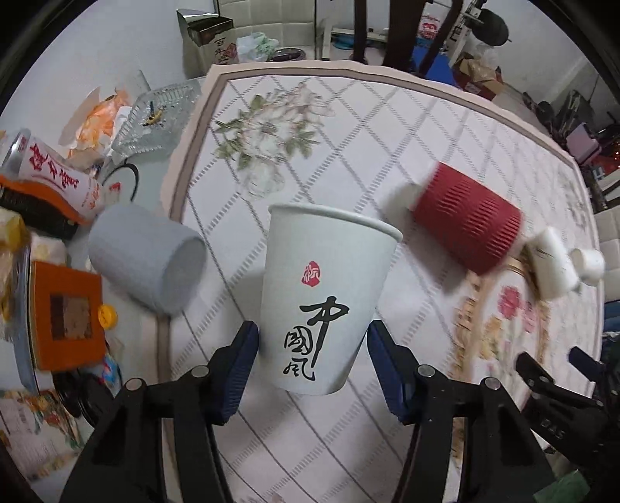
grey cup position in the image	<149, 257>
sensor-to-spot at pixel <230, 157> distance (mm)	261
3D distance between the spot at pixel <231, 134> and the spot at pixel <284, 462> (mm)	411
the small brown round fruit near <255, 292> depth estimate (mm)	Small brown round fruit not visible.
